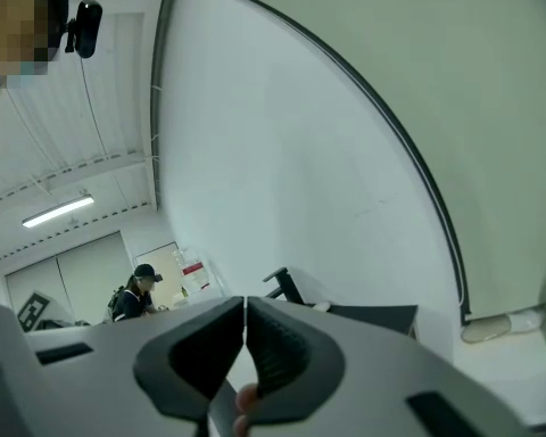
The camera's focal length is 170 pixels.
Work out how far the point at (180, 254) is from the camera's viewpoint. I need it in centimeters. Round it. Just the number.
145
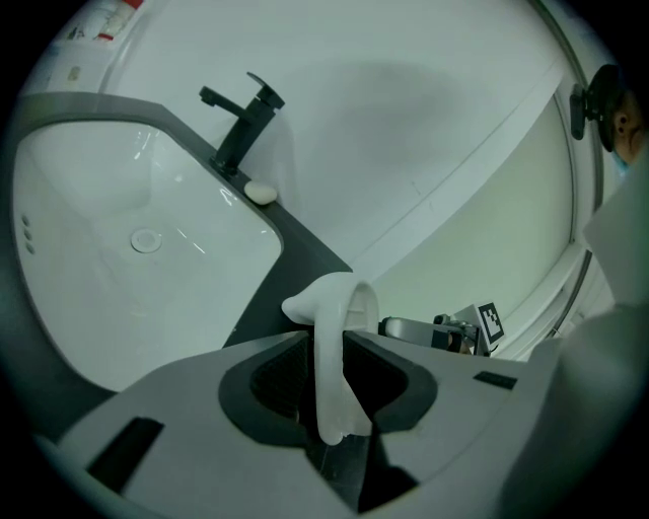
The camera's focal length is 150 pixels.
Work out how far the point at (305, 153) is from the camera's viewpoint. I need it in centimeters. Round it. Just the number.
29
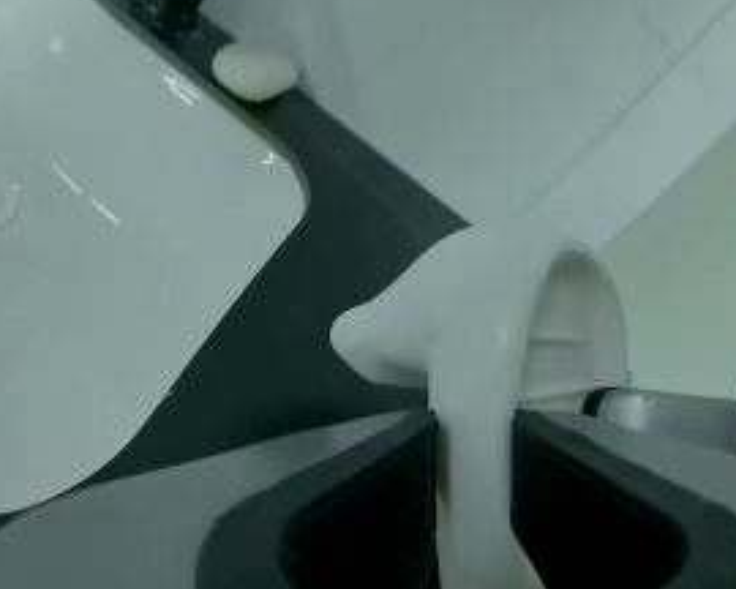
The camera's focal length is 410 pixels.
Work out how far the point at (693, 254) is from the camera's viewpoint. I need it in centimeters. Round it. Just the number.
48
